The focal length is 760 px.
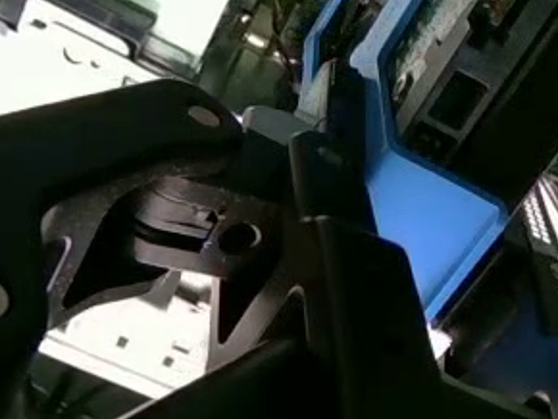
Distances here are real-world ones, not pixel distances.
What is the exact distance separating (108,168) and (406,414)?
0.045m

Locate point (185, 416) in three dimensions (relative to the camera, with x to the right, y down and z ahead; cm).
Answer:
(-0.9, 2.0, 7.4)

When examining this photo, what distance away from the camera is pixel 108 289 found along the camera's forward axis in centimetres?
10.3

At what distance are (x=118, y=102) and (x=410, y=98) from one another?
5.6 centimetres

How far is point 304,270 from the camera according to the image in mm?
95

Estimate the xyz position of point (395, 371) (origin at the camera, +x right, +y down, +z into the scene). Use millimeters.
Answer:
(12, 17, 79)

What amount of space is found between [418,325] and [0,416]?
44mm

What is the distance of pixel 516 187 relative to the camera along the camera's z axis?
13.1 centimetres

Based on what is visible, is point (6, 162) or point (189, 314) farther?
point (189, 314)

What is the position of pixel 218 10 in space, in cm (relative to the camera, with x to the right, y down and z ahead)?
(-2.4, -8.0, 30.7)

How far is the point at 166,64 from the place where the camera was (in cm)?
31.8

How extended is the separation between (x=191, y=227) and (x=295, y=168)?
0.69 inches

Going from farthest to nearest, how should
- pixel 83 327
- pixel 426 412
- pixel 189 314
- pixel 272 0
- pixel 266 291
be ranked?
pixel 83 327 → pixel 189 314 → pixel 272 0 → pixel 266 291 → pixel 426 412

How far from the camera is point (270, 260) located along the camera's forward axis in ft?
0.376

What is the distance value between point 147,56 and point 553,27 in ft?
0.737

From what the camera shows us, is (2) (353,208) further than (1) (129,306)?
No

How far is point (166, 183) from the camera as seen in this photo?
0.104 m

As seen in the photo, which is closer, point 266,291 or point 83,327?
point 266,291

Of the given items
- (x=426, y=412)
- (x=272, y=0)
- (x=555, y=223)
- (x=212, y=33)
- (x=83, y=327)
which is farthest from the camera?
(x=83, y=327)

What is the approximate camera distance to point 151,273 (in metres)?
0.107

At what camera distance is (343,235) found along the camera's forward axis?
0.096m

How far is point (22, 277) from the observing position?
0.245 ft

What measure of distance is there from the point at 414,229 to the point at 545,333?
0.030m
